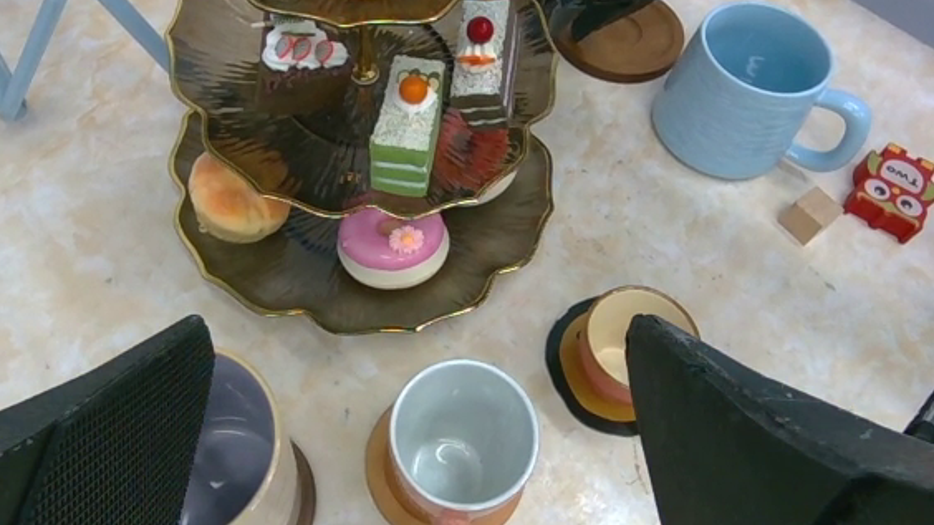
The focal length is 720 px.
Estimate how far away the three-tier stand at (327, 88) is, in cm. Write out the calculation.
Actual size ≈ 19.5 cm
Edge pixels: (174, 88), (553, 88)
Size in the image = 553 - 174 = 379 px
Depth = focal length · actual size / size in the image = 720 · 19.5 / 379 = 37.0 cm
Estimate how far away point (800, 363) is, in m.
0.451
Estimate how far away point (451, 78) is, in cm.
36.5
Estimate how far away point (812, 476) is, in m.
0.080
